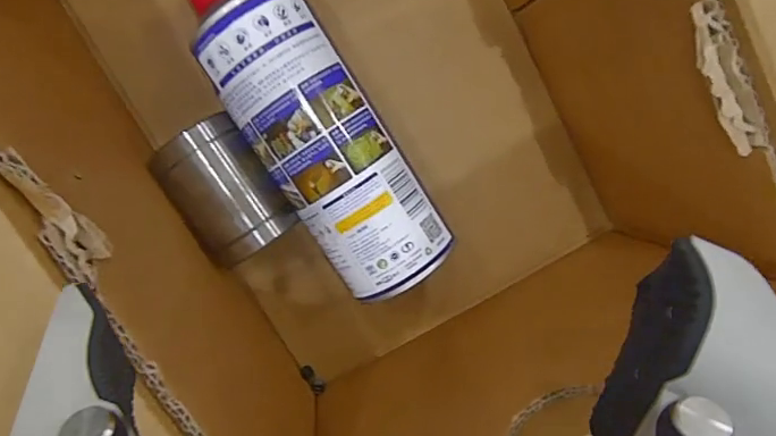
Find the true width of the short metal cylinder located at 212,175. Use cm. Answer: roughly 6.8 cm
